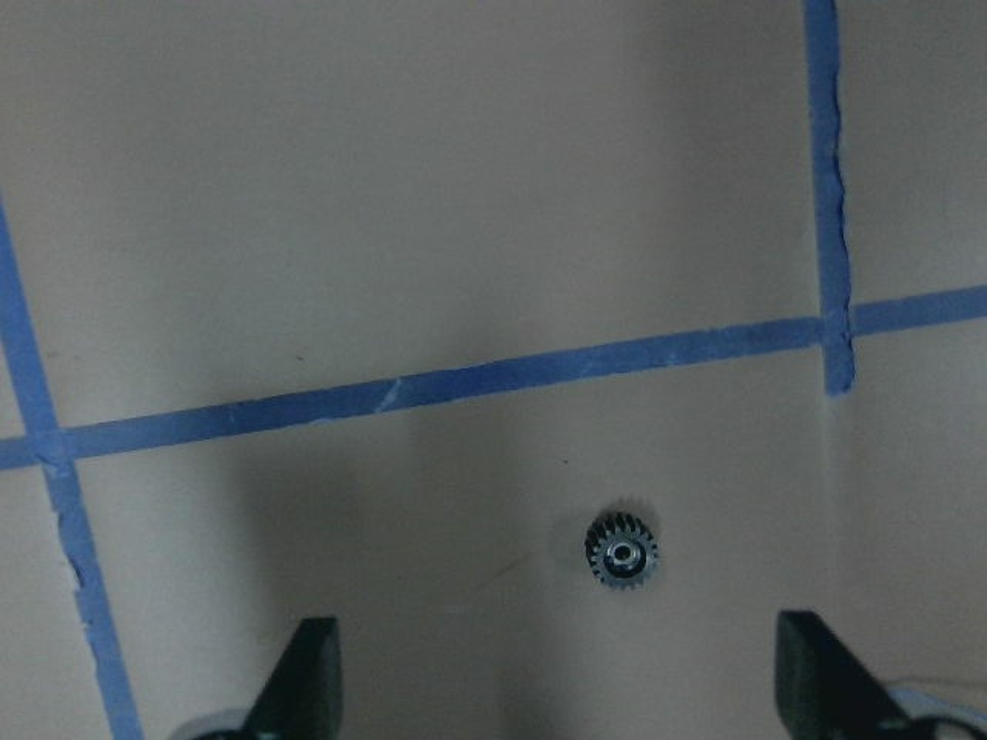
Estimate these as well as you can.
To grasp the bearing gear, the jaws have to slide right.
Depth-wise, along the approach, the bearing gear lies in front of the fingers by 6.8 cm.
